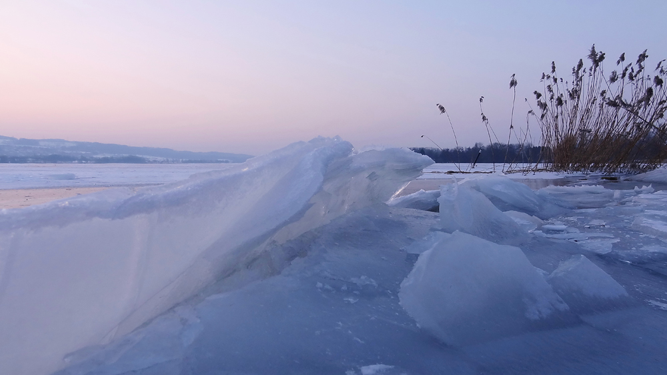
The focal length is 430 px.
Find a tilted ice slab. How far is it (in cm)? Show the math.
Pixel: (477, 291)
Edges: (401, 283), (567, 306)
Size in pixels = √((567 − 401)² + (306 − 283)²) = 168 px
Actual size ≈ 41.3 cm
Distance = focal length × actual size / size in pixels = 430 × 41.3 / 168 = 105.7 cm
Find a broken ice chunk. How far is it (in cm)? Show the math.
Pixel: (475, 215)
Edges: (439, 197), (526, 236)
Size in pixels = √((526 − 439)² + (236 − 197)²) = 95 px
Actual size ≈ 38.6 cm
Distance = focal length × actual size / size in pixels = 430 × 38.6 / 95 = 174.7 cm
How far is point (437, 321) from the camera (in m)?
0.985
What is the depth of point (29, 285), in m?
0.876
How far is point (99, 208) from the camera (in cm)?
98.4
